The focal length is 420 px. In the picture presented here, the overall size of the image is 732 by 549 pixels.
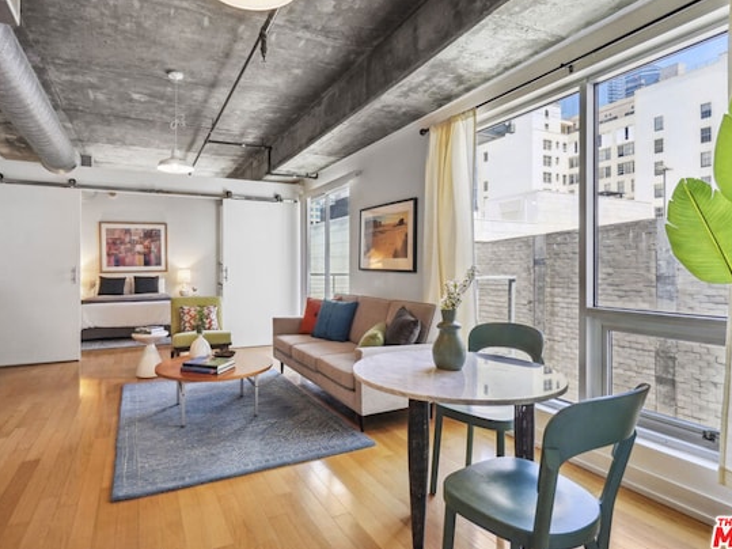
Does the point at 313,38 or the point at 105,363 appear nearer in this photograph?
the point at 313,38

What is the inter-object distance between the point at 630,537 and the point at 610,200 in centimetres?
183

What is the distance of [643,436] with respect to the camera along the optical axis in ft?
8.19

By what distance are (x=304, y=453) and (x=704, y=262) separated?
2.33m

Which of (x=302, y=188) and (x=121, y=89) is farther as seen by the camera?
(x=302, y=188)

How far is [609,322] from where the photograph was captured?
2665 millimetres

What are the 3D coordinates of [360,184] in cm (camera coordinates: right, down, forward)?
(-8, -111, 515)

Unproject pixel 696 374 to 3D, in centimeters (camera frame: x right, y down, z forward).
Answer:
(174, 53, 233)

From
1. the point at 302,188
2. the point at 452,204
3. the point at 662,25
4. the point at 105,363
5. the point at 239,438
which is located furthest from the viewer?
the point at 302,188

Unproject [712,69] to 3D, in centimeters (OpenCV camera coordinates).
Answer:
(177, -105, 227)

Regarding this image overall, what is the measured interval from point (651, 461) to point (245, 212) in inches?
221

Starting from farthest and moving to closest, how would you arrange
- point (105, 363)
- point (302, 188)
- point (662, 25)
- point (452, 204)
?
point (302, 188) → point (105, 363) → point (452, 204) → point (662, 25)

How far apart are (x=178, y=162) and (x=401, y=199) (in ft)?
7.71

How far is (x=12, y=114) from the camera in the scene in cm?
327

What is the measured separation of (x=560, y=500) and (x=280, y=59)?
3468 millimetres

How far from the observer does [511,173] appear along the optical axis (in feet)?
11.4

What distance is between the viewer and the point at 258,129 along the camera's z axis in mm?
5159

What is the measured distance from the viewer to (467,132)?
11.5 ft

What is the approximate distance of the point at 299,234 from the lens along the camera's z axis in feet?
22.3

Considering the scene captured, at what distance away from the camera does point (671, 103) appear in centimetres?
244

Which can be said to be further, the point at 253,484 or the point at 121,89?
the point at 121,89

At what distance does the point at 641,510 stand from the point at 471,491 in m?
1.39

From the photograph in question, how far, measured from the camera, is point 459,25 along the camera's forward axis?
8.17 feet
